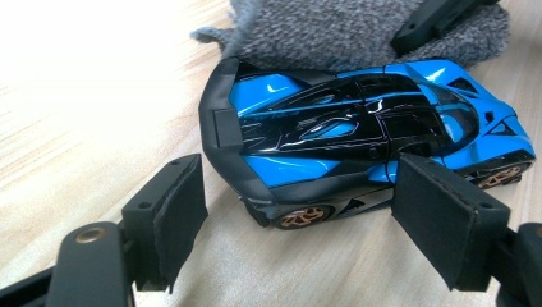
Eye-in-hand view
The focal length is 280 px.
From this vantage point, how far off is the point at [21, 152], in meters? Approx. 0.123 m.
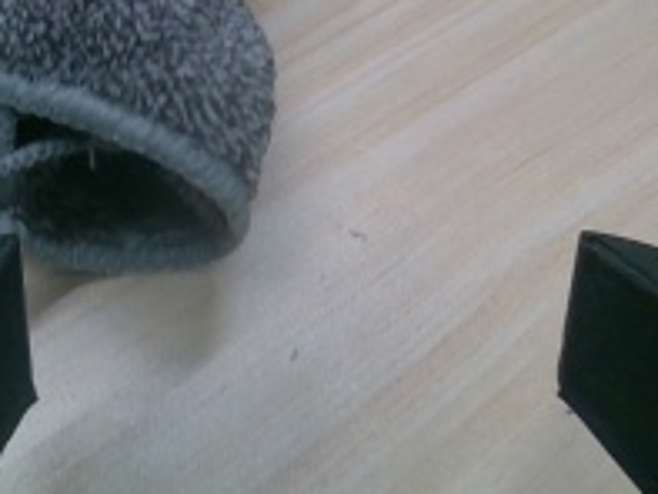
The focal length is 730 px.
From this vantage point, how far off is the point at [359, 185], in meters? Approx. 0.169 m.
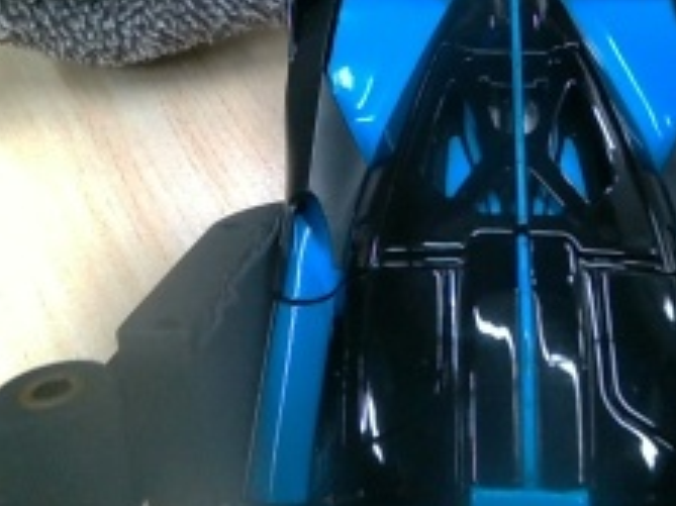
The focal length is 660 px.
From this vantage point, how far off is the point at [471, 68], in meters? Approx. 0.080 m.
